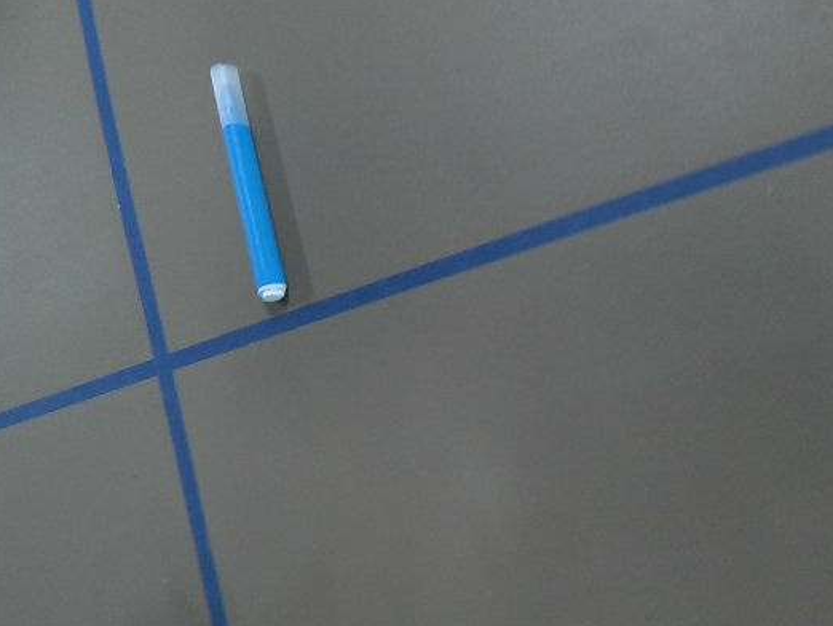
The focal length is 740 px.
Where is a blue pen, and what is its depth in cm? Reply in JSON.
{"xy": [267, 270], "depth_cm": 37.9}
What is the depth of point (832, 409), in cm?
30.2
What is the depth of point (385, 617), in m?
0.361
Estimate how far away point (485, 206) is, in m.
0.355
